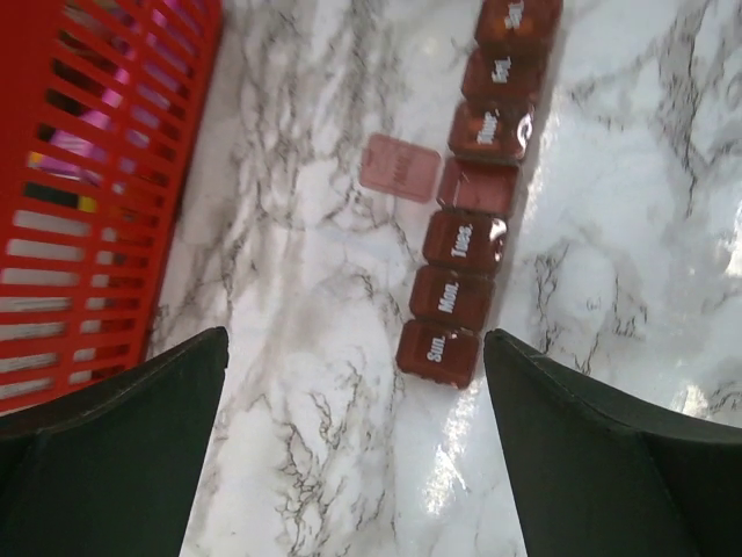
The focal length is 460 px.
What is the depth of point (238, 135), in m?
0.316
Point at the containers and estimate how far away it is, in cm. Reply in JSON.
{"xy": [478, 187], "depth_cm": 22.5}
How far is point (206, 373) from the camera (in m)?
0.132
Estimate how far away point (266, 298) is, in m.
0.296
